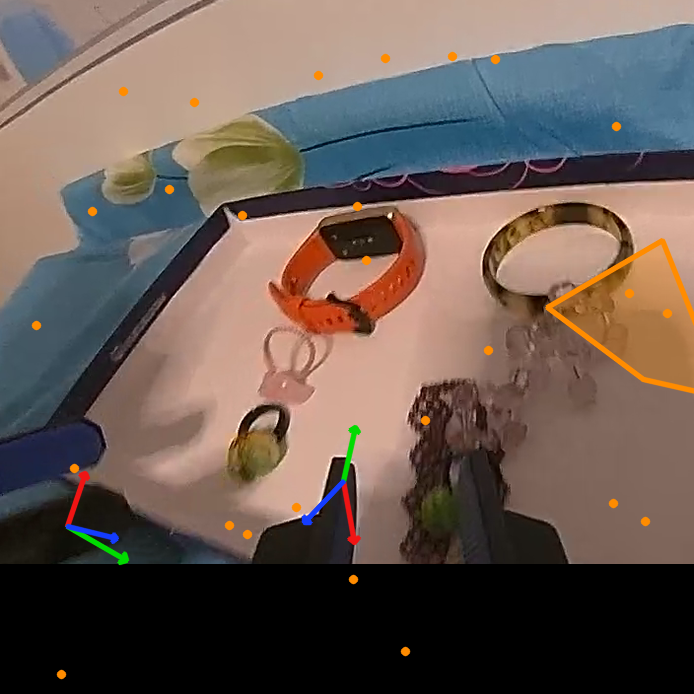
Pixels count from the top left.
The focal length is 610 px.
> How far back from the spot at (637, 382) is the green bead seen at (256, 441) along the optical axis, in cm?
4.4 centimetres
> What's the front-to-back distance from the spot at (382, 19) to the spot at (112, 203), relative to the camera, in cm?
20.5 centimetres
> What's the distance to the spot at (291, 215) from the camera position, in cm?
33.7 centimetres
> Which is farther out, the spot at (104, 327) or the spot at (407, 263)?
The spot at (104, 327)
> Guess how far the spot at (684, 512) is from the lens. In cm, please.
13.7 centimetres
